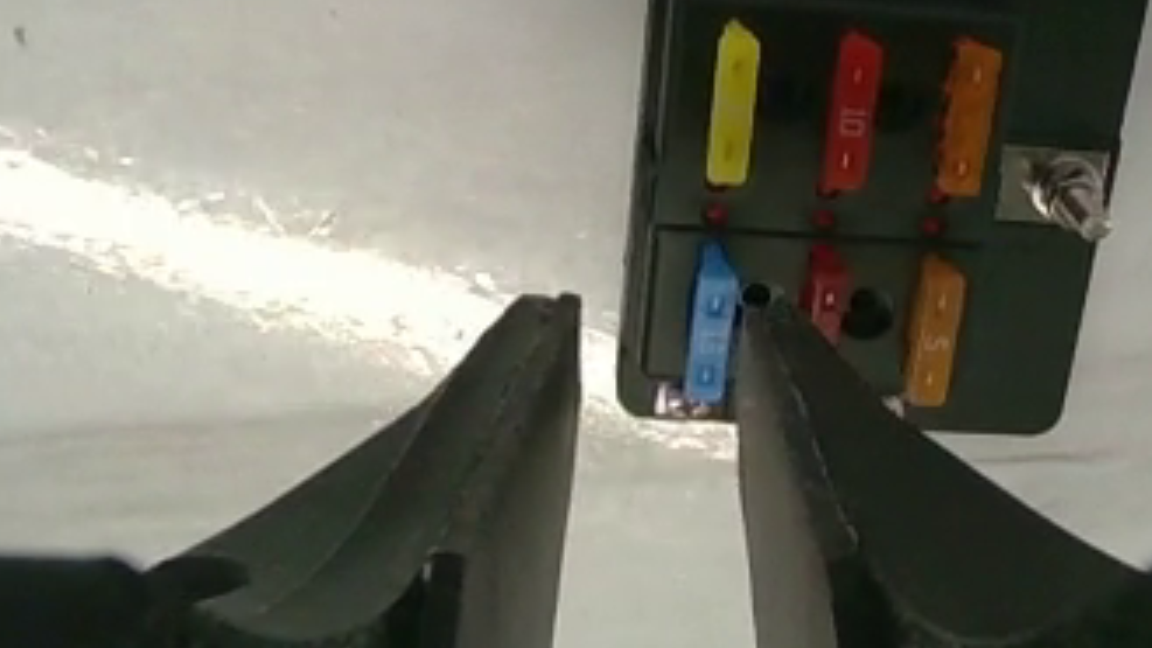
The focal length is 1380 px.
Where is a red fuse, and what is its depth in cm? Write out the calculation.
Pixel: (856, 92)
Edges: (841, 193), (862, 36)
Span in pixels = sqrt((862 - 841)^2 + (193 - 36)^2) = 158 px
True span: about 2.2 cm
Distance = focal length * true span / span in pixels = 1380 * 2.2 / 158 = 19.2 cm
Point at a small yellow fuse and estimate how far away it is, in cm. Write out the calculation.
Pixel: (737, 47)
Edges: (724, 187), (741, 24)
Span in pixels = sqrt((741 - 724)^2 + (187 - 24)^2) = 164 px
True span: about 2.3 cm
Distance = focal length * true span / span in pixels = 1380 * 2.3 / 164 = 19.4 cm
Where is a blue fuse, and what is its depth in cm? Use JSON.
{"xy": [709, 366], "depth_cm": 20.0}
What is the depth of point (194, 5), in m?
0.192
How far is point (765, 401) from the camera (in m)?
0.115
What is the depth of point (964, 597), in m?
0.071
